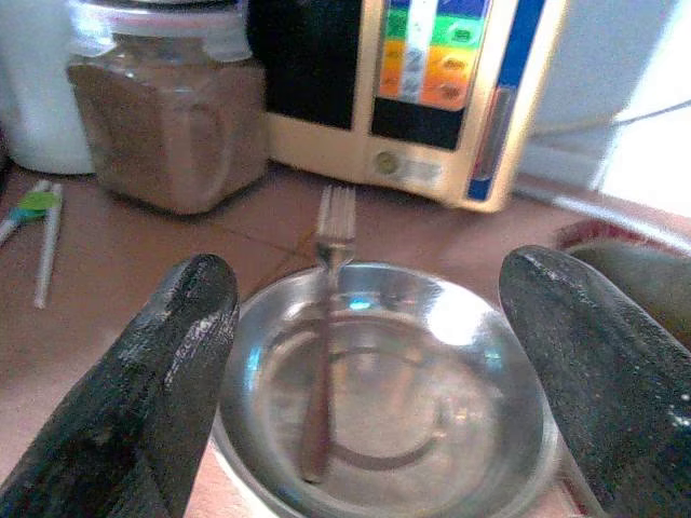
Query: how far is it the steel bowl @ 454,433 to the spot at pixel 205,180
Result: 24.2 cm
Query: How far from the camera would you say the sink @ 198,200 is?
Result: Not visible
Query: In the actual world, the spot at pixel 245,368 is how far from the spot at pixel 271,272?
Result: 10.4 cm
